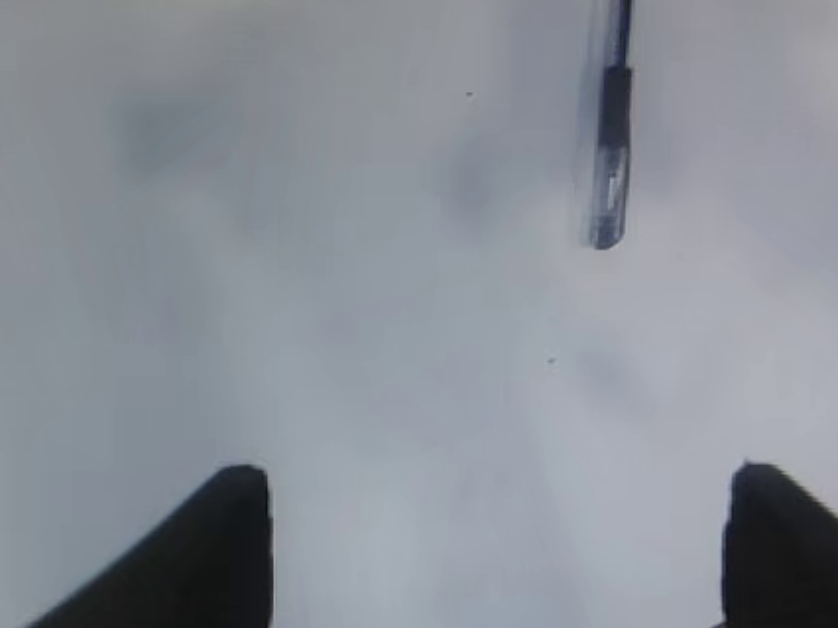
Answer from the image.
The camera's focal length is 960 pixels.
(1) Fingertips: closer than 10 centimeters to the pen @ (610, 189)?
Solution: no
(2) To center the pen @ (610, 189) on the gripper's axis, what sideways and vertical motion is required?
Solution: 4.4 centimeters right, then 2.6 centimeters down
